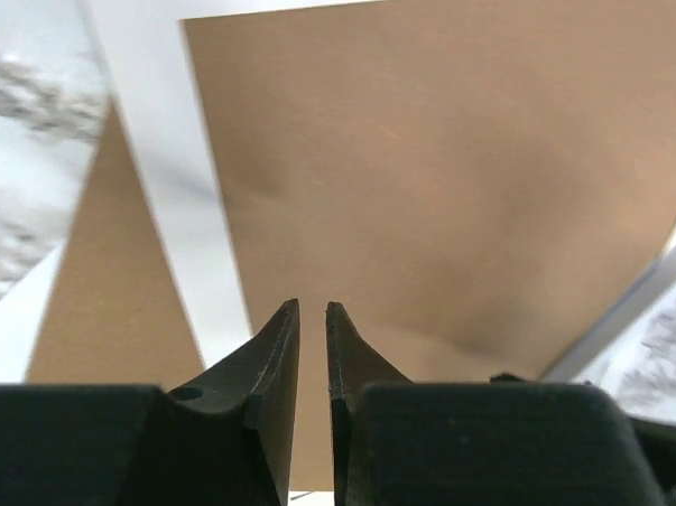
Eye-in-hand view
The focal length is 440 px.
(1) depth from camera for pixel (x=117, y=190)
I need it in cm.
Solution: About 15.5 cm
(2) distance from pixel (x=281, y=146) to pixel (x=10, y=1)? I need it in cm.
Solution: About 8.8 cm
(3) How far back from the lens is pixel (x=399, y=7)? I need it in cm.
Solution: About 15.0 cm
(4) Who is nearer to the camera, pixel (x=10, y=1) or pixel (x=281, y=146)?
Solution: Pixel (x=10, y=1)
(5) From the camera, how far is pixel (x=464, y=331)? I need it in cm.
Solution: About 26.0 cm
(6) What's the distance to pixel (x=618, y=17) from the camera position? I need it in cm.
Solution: About 17.7 cm
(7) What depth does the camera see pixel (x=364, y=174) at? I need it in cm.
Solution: About 18.2 cm
